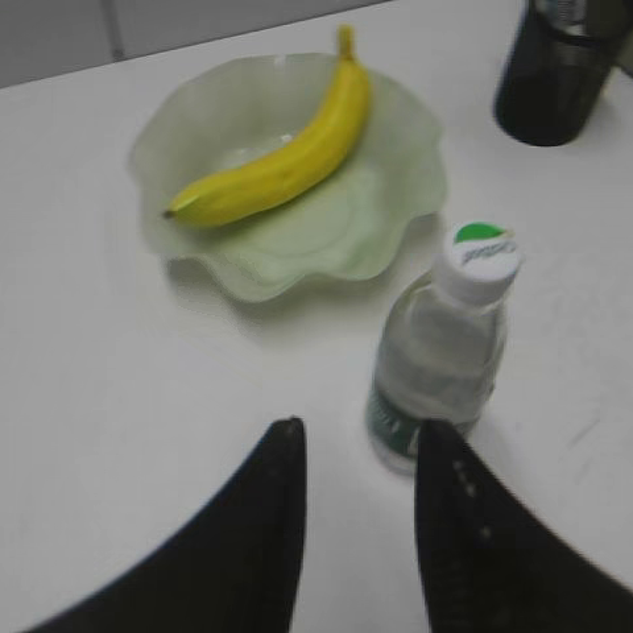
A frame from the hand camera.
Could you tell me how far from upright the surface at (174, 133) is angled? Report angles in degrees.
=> about 39°
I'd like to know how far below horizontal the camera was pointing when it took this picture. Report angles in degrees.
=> about 57°
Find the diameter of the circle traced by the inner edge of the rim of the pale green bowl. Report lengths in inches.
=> about 8 inches
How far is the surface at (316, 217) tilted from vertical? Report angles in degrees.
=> about 87°
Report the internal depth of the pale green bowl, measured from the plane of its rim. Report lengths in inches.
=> about 2 inches
